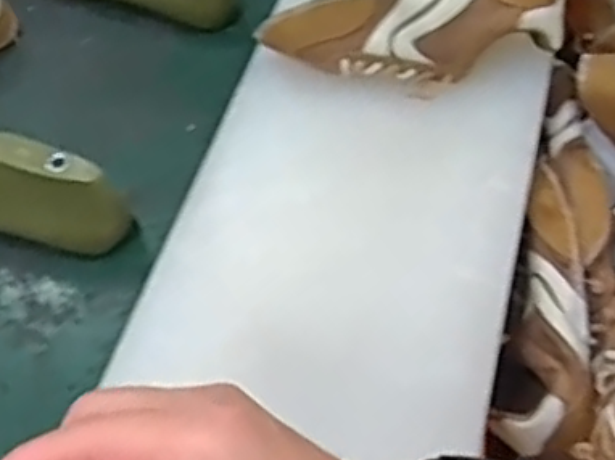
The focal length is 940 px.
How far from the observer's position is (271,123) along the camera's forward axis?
71.0 cm

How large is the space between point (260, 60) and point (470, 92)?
6.80 inches

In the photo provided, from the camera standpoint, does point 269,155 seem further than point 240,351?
Yes

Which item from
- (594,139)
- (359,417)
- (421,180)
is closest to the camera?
(359,417)

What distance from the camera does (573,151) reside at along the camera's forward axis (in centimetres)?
75.6

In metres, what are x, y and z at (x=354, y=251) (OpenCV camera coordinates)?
(0.032, 0.014, 0.638)

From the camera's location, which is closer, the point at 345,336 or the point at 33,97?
the point at 345,336

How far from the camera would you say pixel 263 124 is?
27.96 inches

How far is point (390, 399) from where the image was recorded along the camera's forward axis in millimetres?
607

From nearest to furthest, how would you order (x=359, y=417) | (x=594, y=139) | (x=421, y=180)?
(x=359, y=417)
(x=421, y=180)
(x=594, y=139)

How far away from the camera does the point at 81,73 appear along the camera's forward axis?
843mm

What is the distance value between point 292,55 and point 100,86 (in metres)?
0.20

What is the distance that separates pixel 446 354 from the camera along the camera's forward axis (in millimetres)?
609

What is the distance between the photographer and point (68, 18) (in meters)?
0.88

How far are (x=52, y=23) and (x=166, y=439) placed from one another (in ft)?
2.22

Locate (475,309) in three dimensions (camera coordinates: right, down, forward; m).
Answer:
(0.111, 0.051, 0.622)

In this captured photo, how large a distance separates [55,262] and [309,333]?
228 mm

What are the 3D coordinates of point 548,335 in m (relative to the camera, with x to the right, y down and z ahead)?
(0.179, 0.077, 0.704)

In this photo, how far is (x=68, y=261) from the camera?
2.409 feet

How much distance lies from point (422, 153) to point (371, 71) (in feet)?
0.28

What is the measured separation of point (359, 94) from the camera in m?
0.72

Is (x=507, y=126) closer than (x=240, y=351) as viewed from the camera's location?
No

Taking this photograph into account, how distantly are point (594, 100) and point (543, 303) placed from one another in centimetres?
16.9
